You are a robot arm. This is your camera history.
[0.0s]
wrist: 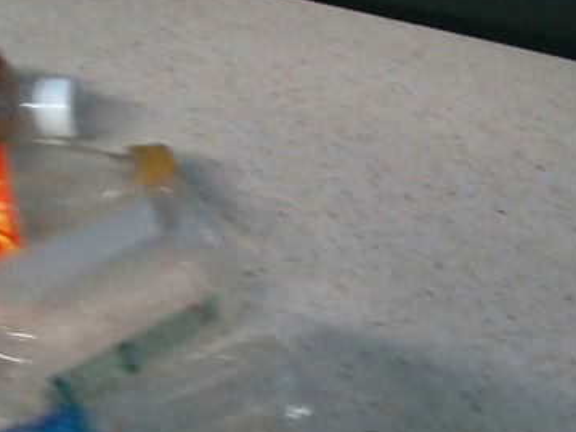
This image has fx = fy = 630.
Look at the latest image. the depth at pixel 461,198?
The camera is 345 millimeters from pixel 461,198.
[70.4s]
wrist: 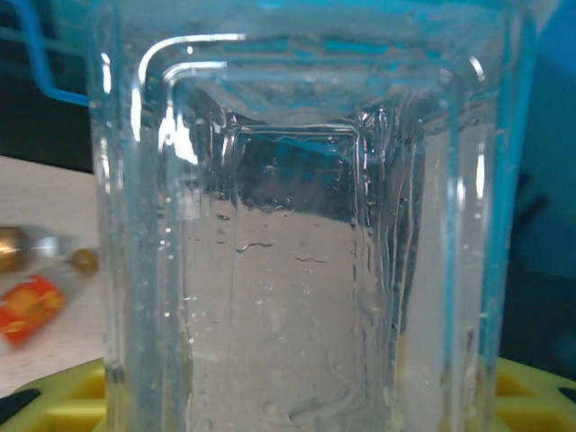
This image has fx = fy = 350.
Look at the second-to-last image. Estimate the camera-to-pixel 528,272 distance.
Its depth is about 315 millimeters.
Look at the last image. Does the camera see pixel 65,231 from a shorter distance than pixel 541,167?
No.
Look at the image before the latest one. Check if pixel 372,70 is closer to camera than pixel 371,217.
No.
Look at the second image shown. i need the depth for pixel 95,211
I'd say 609 millimeters.
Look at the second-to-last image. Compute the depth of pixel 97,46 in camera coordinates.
It's roughly 419 millimeters from the lens.
